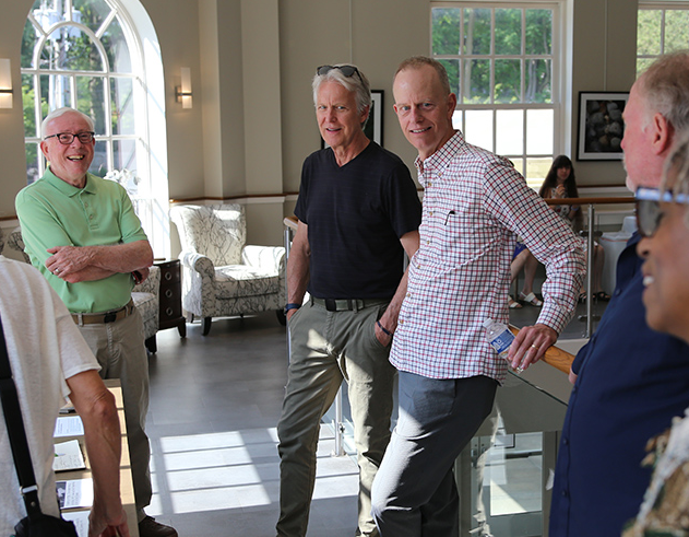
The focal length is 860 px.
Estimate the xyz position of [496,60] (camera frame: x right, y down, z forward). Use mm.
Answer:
(1681, -2297, 9449)

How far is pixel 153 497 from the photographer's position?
3845 mm

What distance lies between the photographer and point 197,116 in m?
8.59

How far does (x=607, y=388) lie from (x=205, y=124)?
7.77 m

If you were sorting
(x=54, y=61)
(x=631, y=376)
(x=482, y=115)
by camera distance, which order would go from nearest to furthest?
1. (x=631, y=376)
2. (x=54, y=61)
3. (x=482, y=115)

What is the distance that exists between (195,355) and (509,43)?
16.9 ft

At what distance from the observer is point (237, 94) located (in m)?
8.53

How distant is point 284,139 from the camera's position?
8.87 metres

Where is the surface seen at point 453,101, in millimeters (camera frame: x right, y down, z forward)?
(298, -456, 2331)

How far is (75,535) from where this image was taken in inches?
63.7

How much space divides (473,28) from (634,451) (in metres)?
8.67

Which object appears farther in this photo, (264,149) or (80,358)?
(264,149)

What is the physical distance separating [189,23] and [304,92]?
4.33 feet

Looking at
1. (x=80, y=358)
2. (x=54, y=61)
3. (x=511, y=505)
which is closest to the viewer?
(x=80, y=358)

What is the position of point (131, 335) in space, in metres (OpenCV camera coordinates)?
(-0.77, 0.24, 3.12)

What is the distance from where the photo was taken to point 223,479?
159 inches

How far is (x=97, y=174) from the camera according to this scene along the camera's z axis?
8111mm

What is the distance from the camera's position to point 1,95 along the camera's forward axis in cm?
701

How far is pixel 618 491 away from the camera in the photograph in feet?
4.07

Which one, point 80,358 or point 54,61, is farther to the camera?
point 54,61

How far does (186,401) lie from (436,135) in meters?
3.57

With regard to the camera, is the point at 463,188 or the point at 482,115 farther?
the point at 482,115

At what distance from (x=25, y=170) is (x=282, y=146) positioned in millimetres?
2598
